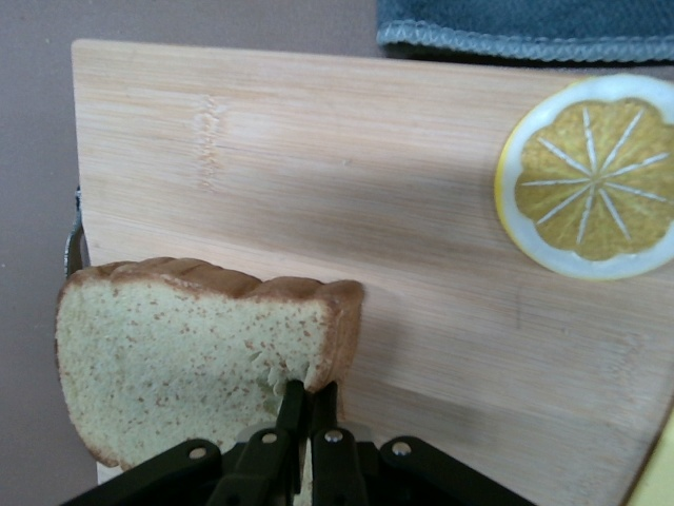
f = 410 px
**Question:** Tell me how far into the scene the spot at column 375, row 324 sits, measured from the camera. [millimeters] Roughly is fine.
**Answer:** 155

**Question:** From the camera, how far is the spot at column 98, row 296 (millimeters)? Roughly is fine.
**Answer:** 171

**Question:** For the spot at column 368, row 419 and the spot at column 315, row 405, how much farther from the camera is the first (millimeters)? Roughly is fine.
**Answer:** 26

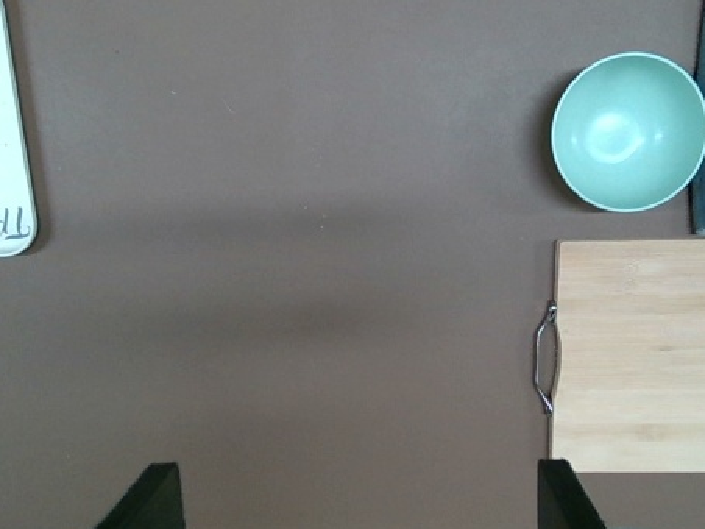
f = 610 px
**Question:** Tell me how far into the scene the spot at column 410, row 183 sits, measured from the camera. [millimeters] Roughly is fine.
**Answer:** 567

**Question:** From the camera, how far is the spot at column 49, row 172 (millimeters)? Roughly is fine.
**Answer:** 604

